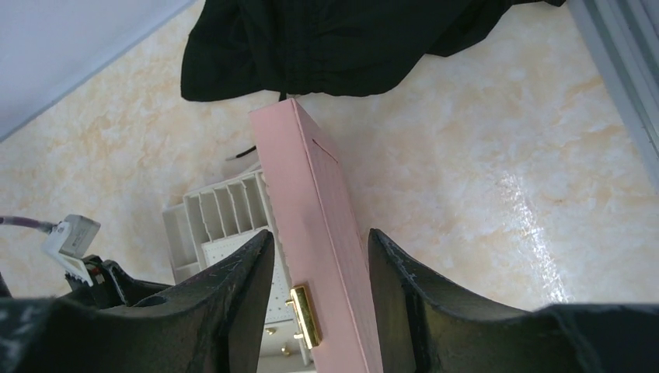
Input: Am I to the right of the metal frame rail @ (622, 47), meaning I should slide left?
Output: Nope
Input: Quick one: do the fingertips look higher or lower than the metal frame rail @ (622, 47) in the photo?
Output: The fingertips are lower in the photo.
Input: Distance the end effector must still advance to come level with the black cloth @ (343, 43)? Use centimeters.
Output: About 26.1 cm.
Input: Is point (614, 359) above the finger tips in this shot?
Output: Nope.
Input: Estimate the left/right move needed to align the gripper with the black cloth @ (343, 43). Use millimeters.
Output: About 18 mm right, I think.
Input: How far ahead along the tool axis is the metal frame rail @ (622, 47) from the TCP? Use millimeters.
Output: 236 mm or so.
